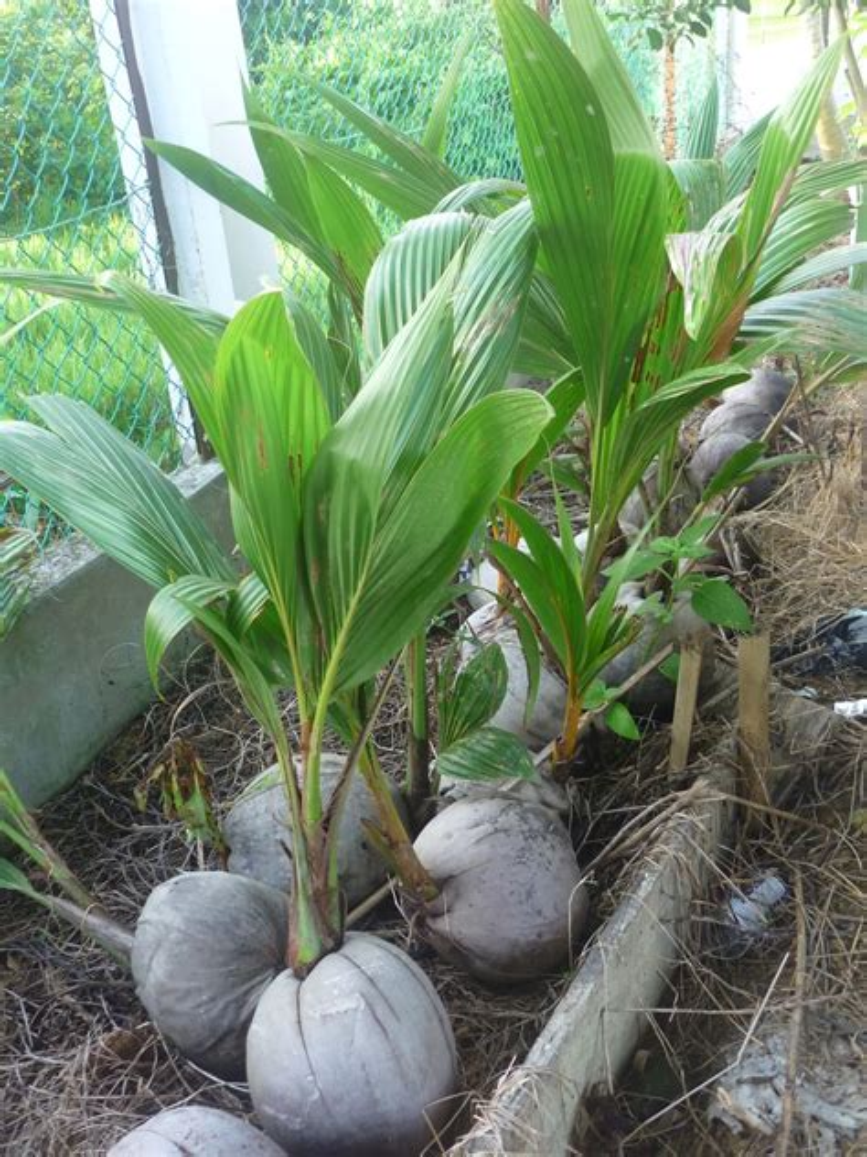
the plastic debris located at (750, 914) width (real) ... 0.2 feet
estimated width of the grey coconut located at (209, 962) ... 0.7 feet
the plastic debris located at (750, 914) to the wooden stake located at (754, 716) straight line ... 0.8 feet
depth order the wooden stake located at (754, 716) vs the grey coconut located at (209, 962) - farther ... the wooden stake
